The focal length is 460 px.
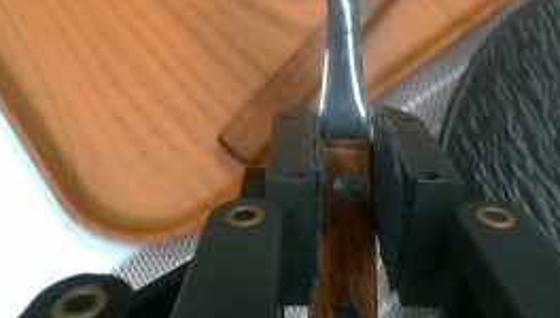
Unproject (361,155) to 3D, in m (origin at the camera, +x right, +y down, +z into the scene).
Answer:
(0.017, -0.001, 0.096)

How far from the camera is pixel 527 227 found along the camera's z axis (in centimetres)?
6.7

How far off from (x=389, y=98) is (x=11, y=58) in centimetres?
14.2

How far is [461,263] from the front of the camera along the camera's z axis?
0.221 ft

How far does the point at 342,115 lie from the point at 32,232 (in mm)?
119

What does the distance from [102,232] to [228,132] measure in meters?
0.052

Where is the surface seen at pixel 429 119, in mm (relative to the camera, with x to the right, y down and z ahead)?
(57, -15, 171)

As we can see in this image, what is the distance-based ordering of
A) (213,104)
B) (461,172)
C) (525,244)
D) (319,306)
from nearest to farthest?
(525,244)
(319,306)
(461,172)
(213,104)

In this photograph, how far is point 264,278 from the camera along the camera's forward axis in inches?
2.33

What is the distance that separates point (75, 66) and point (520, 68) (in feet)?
0.530

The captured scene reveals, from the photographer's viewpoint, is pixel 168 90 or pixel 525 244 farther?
pixel 168 90

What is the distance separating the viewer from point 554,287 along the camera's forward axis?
5.5 centimetres

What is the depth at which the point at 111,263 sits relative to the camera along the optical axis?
6.25 inches

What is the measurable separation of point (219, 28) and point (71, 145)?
0.226 ft

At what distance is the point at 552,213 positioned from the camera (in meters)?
0.150

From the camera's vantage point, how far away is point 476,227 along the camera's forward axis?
0.067m

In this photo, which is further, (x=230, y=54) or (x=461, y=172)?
(x=230, y=54)

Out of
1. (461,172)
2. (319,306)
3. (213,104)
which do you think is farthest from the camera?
(213,104)

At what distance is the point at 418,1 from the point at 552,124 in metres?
0.070

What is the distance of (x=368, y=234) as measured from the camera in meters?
0.092

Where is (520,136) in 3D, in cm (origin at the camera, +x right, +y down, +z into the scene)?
(8.3, -0.8, 15.3)

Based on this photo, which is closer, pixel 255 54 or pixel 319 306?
pixel 319 306

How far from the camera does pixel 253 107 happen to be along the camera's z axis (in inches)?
6.28
